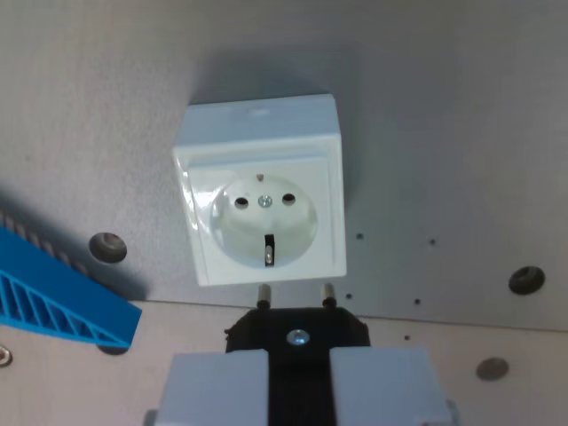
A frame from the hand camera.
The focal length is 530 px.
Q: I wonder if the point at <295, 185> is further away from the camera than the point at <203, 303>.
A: Nope.
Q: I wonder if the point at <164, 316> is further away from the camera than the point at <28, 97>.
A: Yep.
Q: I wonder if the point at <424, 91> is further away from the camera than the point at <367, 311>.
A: Nope.
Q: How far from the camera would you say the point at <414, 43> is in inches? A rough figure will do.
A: About 9 inches.
